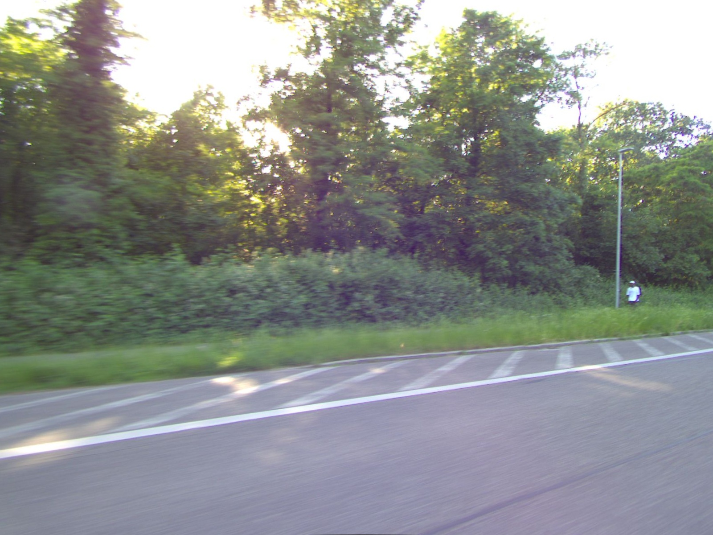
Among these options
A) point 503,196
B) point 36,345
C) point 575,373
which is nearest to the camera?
point 575,373

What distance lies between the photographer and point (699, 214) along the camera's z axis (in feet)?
103

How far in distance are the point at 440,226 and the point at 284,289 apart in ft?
36.2

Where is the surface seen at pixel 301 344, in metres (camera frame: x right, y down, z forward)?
(-1.16, 1.58, 9.40)

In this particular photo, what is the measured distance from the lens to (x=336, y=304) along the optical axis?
14.6 meters

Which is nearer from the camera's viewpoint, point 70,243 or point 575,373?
point 575,373

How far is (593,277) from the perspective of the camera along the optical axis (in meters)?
28.4

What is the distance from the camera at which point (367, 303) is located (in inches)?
562

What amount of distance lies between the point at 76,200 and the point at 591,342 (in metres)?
16.3

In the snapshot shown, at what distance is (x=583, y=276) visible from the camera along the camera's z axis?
24817 mm

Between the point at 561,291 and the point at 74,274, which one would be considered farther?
the point at 561,291

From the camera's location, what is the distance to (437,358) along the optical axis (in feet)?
30.9

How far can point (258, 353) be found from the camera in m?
8.68

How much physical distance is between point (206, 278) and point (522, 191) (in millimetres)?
15081

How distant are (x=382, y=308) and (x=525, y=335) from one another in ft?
15.7

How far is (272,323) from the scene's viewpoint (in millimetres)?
12754

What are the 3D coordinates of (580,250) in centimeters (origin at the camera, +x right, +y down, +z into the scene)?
(1471, -108, 2844)

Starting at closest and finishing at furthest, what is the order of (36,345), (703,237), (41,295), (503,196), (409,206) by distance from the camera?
(36,345)
(41,295)
(503,196)
(409,206)
(703,237)

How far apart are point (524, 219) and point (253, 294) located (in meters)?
14.0

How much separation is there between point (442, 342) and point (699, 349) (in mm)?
6552

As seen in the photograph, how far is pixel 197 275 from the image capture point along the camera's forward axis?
1217 centimetres

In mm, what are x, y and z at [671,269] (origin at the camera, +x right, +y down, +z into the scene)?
(21611, 161, 29578)

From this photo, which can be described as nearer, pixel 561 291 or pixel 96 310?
pixel 96 310
